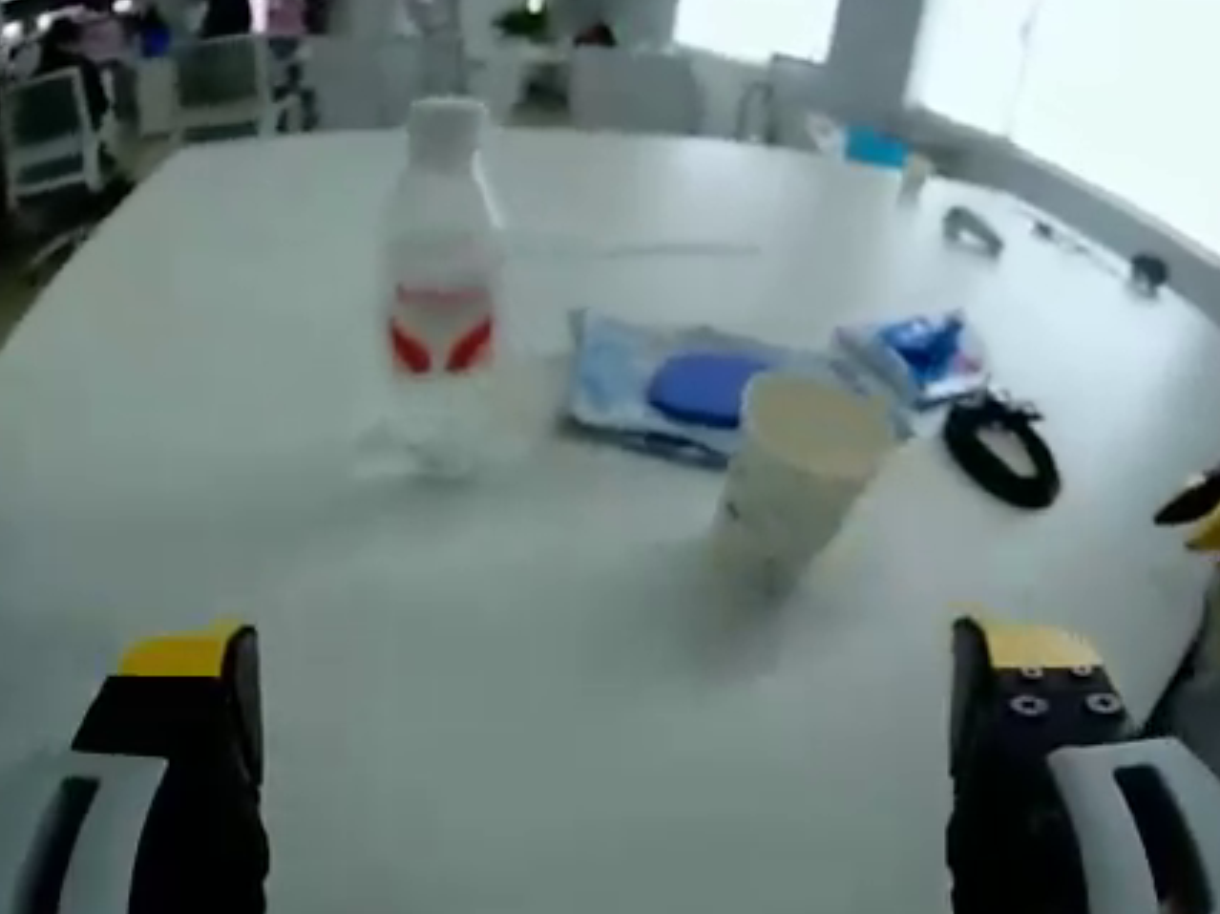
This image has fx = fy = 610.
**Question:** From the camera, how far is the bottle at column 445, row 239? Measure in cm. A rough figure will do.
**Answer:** ~23 centimeters

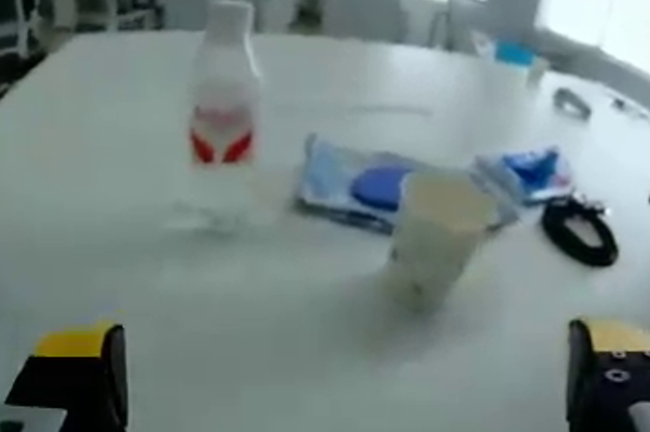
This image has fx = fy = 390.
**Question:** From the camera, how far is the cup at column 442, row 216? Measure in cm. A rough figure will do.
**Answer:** ~23 centimeters

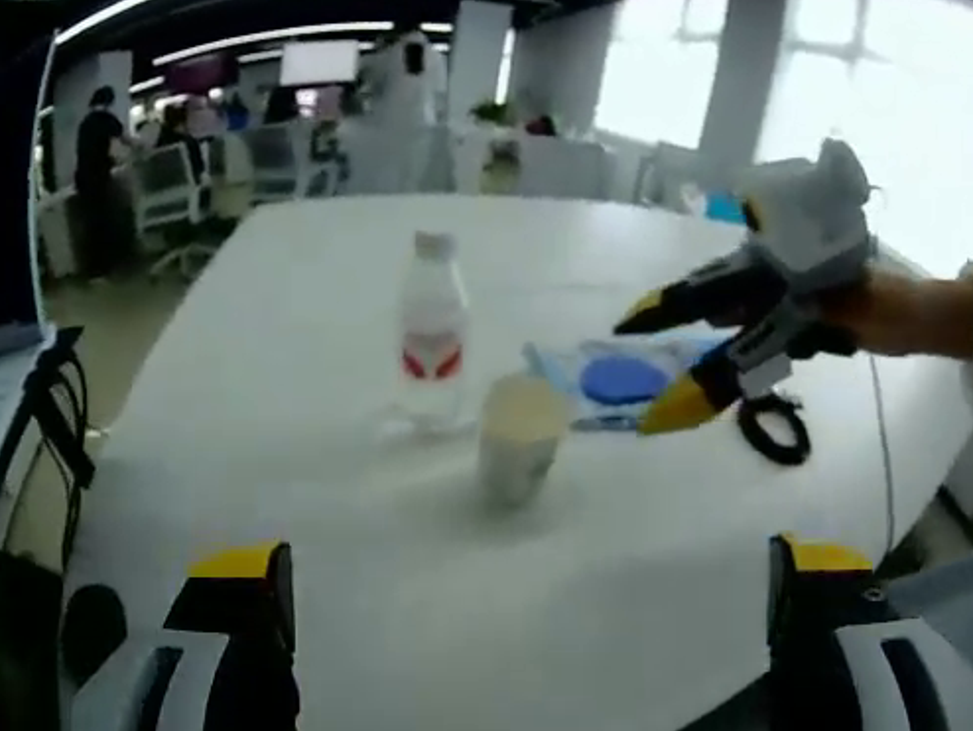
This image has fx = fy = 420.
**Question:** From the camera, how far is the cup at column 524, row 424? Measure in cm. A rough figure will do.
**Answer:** ~28 centimeters

